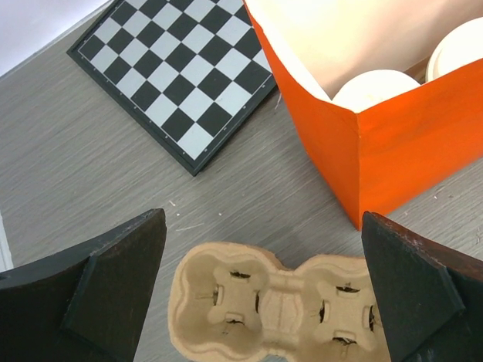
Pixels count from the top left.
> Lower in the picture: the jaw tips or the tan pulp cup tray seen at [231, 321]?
the tan pulp cup tray seen at [231, 321]
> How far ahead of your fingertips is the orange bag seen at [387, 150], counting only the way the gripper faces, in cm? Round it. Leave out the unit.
3
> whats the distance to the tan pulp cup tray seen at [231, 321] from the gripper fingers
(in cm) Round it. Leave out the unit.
23
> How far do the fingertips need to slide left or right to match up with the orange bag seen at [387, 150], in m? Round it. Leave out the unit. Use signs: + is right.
+0.06
